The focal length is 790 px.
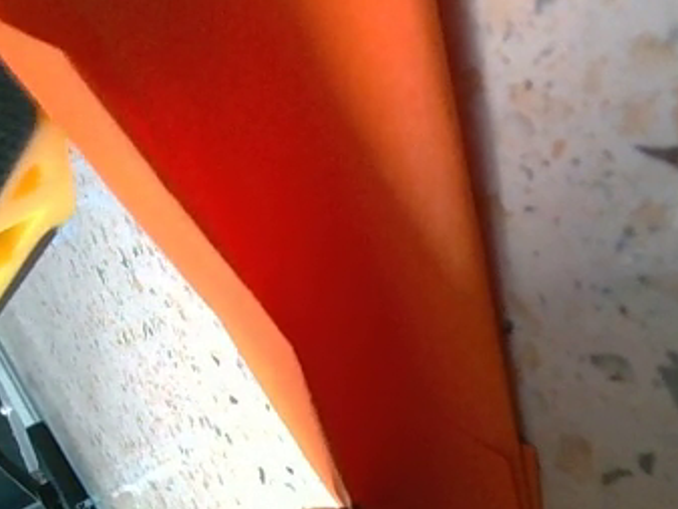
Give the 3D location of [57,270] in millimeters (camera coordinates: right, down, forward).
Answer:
(-83, 5, 233)

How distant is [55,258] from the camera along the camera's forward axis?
0.229 meters

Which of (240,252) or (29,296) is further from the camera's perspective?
(29,296)

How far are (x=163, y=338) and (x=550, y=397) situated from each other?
108 millimetres

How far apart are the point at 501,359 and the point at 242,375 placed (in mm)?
67

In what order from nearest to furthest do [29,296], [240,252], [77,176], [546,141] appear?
[546,141]
[240,252]
[77,176]
[29,296]

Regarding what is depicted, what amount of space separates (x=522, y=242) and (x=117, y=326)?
0.488 feet

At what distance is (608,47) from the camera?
0.156 ft

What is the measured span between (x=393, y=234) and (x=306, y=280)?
1.1 centimetres

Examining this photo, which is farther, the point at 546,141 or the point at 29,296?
the point at 29,296

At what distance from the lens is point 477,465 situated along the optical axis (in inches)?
2.86

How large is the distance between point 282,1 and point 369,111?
0.011 meters

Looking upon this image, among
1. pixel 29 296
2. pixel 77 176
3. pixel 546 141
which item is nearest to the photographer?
pixel 546 141

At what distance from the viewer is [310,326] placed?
0.076 m

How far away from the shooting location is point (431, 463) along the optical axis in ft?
0.252

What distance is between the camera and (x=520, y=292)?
0.063 m

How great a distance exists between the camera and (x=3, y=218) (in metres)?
0.085

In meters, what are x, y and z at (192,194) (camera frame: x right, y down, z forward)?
(-0.014, -0.006, 0.073)

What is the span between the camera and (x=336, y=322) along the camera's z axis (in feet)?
0.247

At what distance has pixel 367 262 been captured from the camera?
71 mm

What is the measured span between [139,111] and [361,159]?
2.1 centimetres

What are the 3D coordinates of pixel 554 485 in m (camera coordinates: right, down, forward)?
(0.019, 0.020, 0.068)
